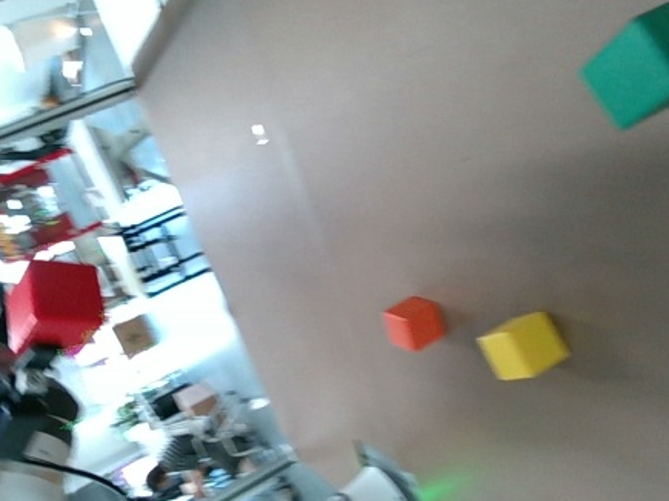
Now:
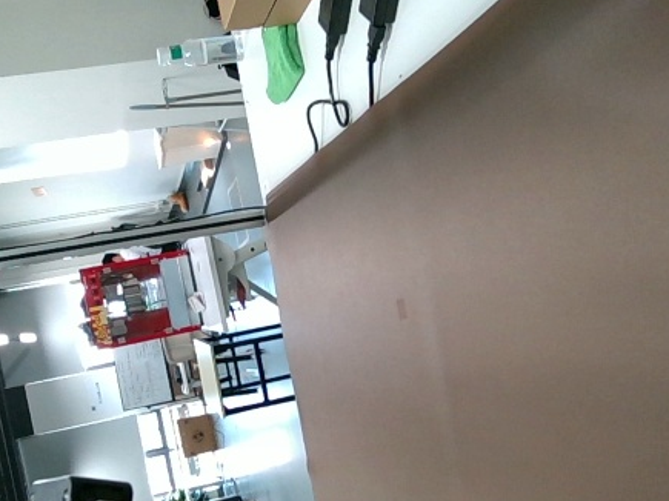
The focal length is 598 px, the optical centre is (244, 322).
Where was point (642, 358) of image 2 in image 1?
[411, 109]
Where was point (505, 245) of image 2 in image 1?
[314, 49]
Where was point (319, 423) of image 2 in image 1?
[227, 267]
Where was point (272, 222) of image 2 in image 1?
[141, 90]
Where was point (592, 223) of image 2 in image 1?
[362, 12]
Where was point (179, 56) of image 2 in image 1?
out of view
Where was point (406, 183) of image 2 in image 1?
[236, 17]
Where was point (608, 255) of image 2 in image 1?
[376, 35]
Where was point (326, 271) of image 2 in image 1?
[196, 122]
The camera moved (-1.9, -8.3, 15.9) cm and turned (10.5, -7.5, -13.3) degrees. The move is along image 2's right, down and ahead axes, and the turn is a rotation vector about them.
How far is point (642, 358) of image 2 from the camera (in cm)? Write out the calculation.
Match in image 1: (411, 109)
Lens distortion: small
With the camera's turn undone = (411, 109) rotated by (-10.5, 7.5, 13.3) degrees = (523, 271)
Parallax in x = 523 − 642 = -119 px
Pixels from centre = 523 − 244 = 279 px
Depth = (focal length × move right − pixels from centre × move ahead) / parallax = (598 × (-1.9) − 279 × 15.9) / (-119) = (-1136.2 − 4436.1) / (-119) = -5572.3 / (-119) = 46.8 cm
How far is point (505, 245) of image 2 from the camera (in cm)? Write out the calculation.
Match in image 1: (314, 49)
Lens distortion: small
With the camera's turn undone = (314, 49) rotated by (-10.5, 7.5, 13.3) degrees = (435, 197)
Parallax in x = 435 − 505 = -70 px
Pixels from centre = 435 − 244 = 191 px
Depth = (focal length × move right − pixels from centre × move ahead) / parallax = (598 × (-1.9) − 191 × 15.9) / (-70) = (-1136.2 − 3036.9) / (-70) = -4173.1 / (-70) = 59.6 cm
